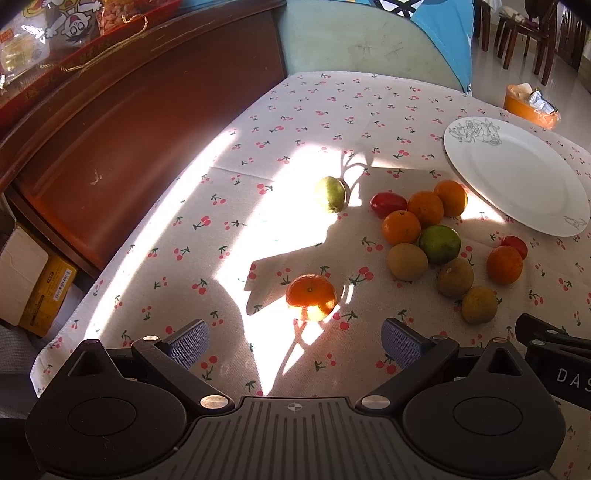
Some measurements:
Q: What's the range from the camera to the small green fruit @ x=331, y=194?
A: 8.8 in
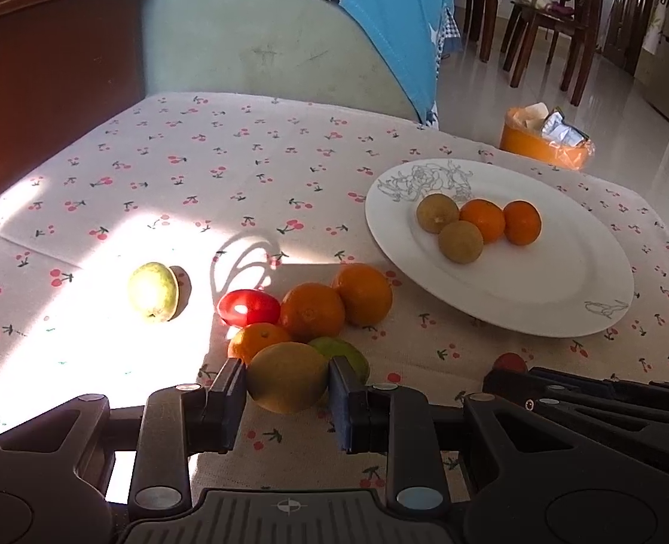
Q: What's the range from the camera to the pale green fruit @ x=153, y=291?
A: 8.3 in
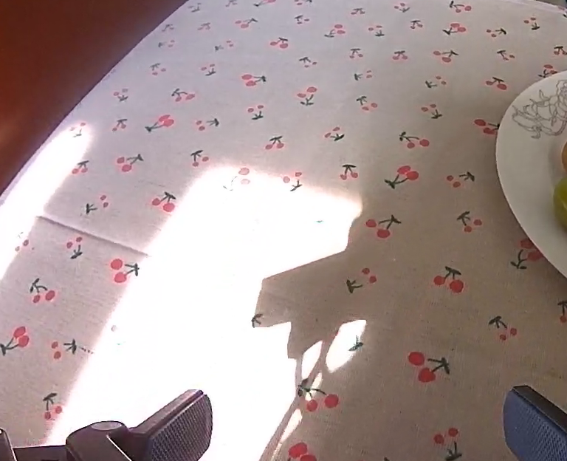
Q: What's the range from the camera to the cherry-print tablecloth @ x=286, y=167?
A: 11.9 in
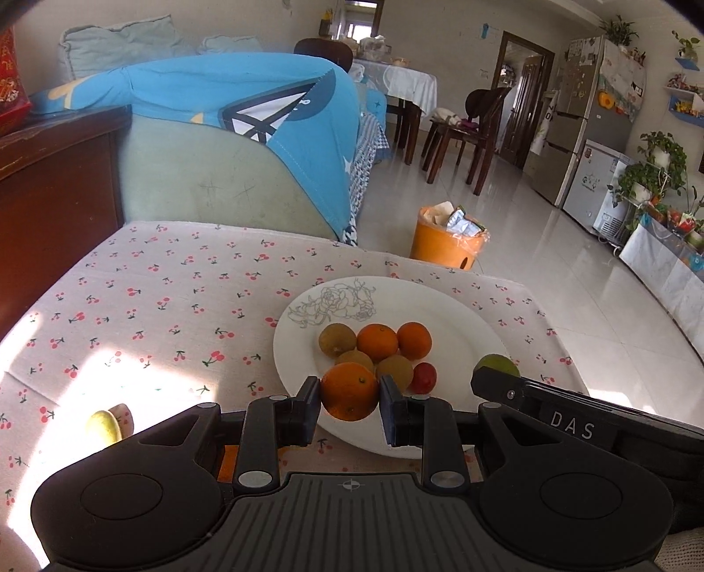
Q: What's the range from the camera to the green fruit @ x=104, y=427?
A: 5.9 in
